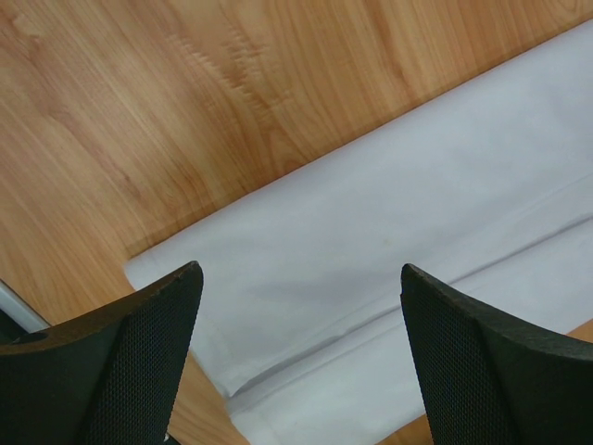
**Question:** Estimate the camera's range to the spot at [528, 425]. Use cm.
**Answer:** Its depth is about 6.6cm.

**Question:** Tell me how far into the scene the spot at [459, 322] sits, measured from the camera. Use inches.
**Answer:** 3.7in.

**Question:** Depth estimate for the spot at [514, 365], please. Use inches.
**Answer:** Maybe 2.7in.

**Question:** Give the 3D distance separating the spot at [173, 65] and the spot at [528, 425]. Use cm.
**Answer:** approx 19.7cm

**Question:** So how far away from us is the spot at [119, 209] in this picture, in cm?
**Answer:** About 19.4cm from the camera.

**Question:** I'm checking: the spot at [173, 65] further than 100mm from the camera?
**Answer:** Yes.

